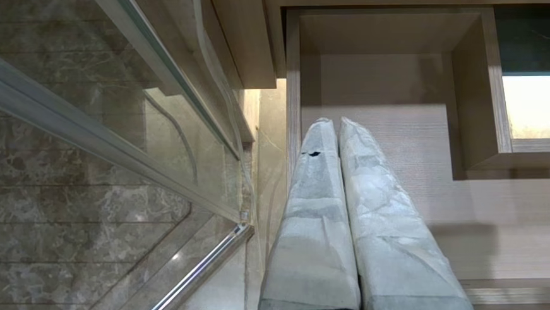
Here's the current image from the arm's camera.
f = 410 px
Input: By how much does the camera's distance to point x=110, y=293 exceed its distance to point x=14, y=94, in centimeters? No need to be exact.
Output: 60 centimeters.
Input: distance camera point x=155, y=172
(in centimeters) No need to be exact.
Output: 39 centimeters.
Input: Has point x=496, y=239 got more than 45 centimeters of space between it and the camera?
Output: Yes.
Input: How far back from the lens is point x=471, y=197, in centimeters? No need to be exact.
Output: 59 centimeters.
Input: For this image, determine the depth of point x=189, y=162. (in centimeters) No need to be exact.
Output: 51 centimeters.
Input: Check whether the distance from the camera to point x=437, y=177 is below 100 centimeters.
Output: Yes.
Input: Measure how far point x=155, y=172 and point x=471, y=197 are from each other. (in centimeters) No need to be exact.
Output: 45 centimeters.
